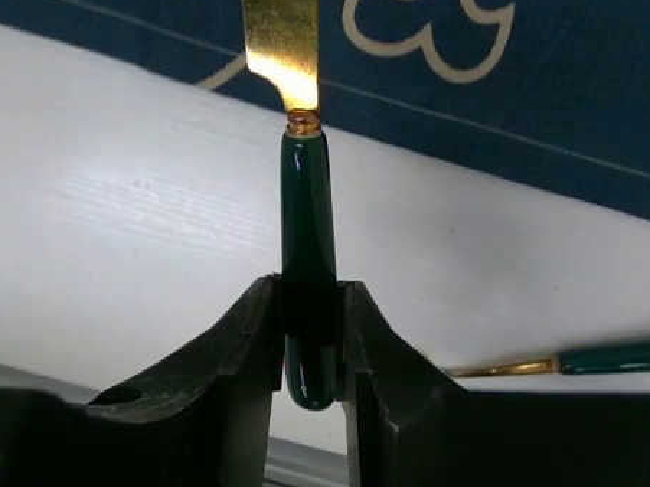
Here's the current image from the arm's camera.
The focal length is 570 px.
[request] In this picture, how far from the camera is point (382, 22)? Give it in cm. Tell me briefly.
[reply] Looking through the camera, point (382, 22) is about 21.3 cm away.
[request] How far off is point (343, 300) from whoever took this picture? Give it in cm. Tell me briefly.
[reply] The camera is separated from point (343, 300) by 12.6 cm.
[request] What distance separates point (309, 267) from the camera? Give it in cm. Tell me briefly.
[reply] The distance from the camera to point (309, 267) is 13.3 cm.
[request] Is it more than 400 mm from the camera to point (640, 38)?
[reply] no
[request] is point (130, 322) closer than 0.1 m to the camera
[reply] no
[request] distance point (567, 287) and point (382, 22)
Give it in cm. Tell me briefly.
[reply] The distance from point (567, 287) to point (382, 22) is 14.0 cm.
